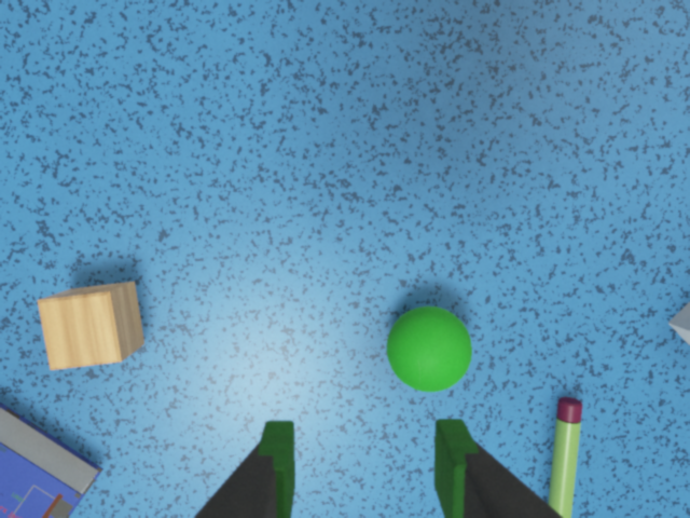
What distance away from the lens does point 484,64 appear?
0.273 metres

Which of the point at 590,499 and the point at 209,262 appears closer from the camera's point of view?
the point at 209,262

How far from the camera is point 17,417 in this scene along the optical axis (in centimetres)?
28.6

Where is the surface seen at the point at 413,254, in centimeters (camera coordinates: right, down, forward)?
(3.7, -0.3, 28.3)

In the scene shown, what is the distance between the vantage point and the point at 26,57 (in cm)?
26.7

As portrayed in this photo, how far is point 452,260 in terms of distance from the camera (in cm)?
28.4

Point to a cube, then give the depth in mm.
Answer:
(91, 325), 248 mm

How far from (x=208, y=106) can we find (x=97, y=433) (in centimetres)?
18.7

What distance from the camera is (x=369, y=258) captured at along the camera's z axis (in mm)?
283

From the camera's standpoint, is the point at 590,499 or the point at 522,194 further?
the point at 590,499

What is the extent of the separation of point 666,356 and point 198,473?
0.879 ft

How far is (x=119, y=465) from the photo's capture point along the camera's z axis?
29.2cm

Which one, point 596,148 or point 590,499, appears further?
point 590,499

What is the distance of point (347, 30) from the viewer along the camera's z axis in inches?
10.61

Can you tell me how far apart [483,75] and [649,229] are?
12.3 centimetres

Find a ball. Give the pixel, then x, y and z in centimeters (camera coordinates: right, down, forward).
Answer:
(429, 349), at (3.9, 4.2, 24.6)

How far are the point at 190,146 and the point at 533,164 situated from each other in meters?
0.180

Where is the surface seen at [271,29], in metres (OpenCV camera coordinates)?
(-0.038, -0.116, 0.268)

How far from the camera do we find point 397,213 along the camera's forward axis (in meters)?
0.280

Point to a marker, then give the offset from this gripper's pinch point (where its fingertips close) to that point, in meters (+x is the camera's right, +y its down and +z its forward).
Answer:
(565, 455), offset (0.114, 0.057, 0.152)
